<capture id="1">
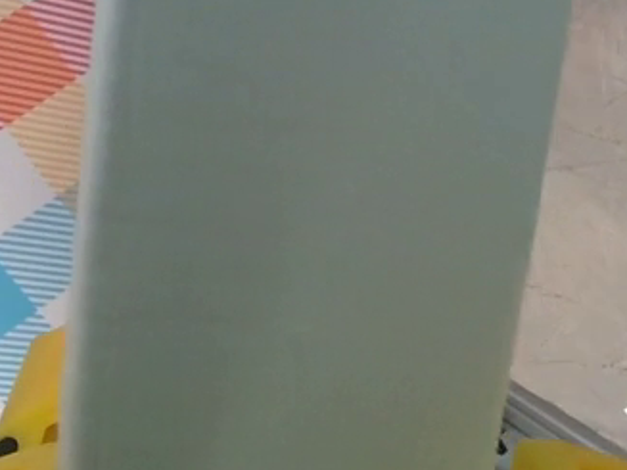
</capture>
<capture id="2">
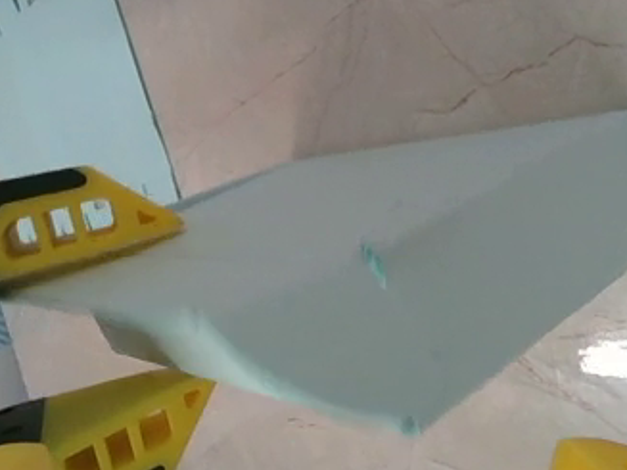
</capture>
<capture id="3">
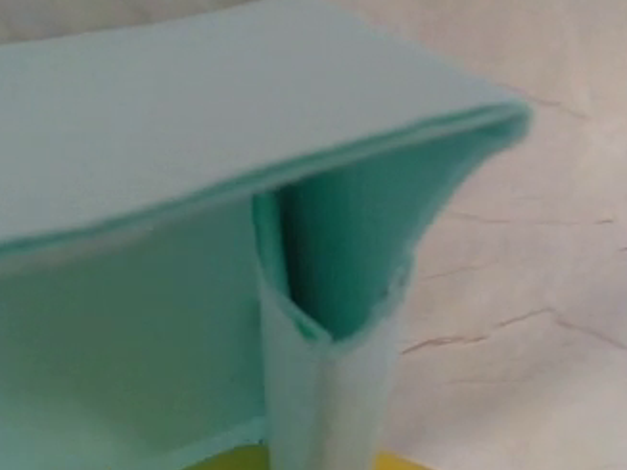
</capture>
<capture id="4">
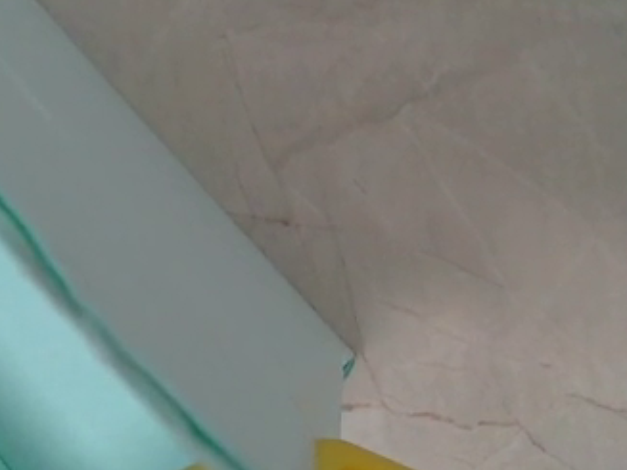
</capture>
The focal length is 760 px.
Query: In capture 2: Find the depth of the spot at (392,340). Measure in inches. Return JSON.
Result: {"result_in": 5.7}
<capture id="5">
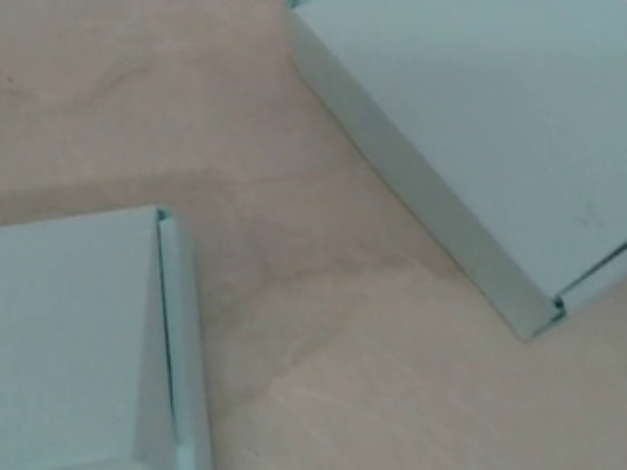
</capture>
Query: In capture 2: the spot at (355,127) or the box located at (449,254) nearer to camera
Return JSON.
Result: {"result": "box located at (449,254)"}
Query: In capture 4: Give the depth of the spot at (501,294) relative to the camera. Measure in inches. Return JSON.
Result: {"result_in": 8.1}
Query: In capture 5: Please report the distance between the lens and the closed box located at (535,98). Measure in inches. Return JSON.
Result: {"result_in": 10.4}
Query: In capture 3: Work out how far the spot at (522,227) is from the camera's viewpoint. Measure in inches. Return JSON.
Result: {"result_in": 4.2}
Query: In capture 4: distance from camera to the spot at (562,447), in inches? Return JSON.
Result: {"result_in": 8.0}
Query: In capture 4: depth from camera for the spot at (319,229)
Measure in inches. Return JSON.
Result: {"result_in": 8.4}
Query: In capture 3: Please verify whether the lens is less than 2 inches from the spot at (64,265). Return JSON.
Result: {"result": false}
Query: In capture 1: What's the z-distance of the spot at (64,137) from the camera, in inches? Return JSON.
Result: {"result_in": 30.0}
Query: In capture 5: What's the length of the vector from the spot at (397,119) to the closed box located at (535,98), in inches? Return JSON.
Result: {"result_in": 1.9}
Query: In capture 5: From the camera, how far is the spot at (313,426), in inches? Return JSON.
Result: {"result_in": 10.7}
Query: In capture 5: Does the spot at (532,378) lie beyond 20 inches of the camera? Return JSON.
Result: {"result": false}
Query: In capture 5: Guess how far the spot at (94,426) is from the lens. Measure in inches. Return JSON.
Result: {"result_in": 7.4}
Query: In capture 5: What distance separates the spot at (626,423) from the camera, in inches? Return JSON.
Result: {"result_in": 10.6}
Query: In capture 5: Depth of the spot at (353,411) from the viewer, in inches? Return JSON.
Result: {"result_in": 10.8}
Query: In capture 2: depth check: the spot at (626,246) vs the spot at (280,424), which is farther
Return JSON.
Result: {"result": "spot at (280,424)"}
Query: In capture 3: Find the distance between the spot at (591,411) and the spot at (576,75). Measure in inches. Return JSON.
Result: {"result_in": 3.3}
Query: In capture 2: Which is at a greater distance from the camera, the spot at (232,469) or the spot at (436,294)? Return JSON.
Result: {"result": "spot at (232,469)"}
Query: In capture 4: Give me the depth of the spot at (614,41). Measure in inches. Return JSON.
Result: {"result_in": 7.9}
